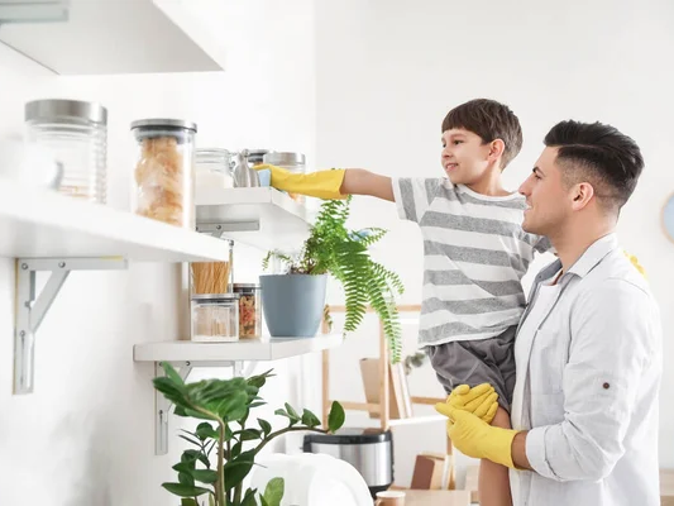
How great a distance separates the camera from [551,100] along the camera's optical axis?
392cm

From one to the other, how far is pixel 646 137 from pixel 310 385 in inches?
80.1

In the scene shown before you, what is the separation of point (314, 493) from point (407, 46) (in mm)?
2886

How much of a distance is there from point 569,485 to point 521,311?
37 cm

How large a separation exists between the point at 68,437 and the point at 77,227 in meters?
0.56

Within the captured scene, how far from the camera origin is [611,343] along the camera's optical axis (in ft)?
4.72

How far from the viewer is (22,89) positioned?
3.22 feet

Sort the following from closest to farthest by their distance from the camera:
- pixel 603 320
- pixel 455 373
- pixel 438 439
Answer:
pixel 603 320, pixel 455 373, pixel 438 439

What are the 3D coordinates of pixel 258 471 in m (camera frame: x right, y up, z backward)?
(-0.16, -0.44, -1.70)

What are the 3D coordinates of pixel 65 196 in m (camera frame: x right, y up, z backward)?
(-0.20, 0.04, -0.62)

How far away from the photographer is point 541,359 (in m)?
1.59

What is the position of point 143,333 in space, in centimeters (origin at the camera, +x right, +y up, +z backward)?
(-32, -13, -137)

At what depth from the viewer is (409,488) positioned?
3.52 metres

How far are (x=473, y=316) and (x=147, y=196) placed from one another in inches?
36.2

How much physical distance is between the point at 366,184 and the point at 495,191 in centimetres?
31

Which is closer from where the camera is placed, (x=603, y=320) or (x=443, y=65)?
(x=603, y=320)

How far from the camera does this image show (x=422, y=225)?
179 cm

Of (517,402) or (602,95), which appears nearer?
(517,402)

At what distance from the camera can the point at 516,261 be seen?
1.77 meters

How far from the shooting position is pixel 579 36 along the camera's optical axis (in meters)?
3.94

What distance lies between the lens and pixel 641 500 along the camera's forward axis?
62.0 inches

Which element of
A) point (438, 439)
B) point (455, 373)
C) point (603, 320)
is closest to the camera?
point (603, 320)
